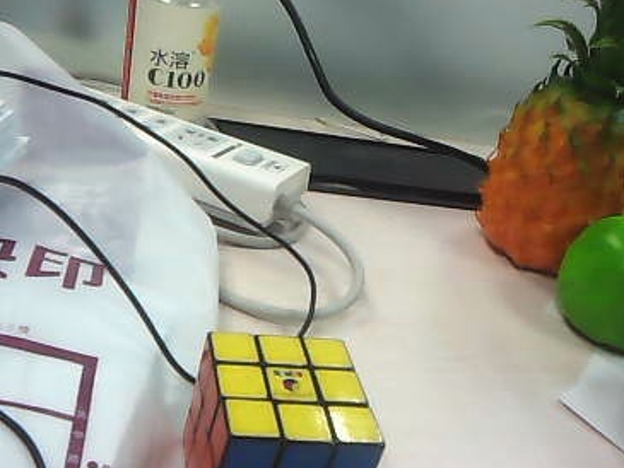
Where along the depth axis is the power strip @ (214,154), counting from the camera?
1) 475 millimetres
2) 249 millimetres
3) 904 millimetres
1) 475 millimetres
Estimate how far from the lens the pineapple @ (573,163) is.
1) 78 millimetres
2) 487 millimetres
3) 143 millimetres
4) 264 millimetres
2) 487 millimetres
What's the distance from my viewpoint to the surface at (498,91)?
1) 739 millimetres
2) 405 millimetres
1) 739 millimetres
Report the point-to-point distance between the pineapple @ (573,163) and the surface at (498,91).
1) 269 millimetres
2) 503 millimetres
1) 269 millimetres
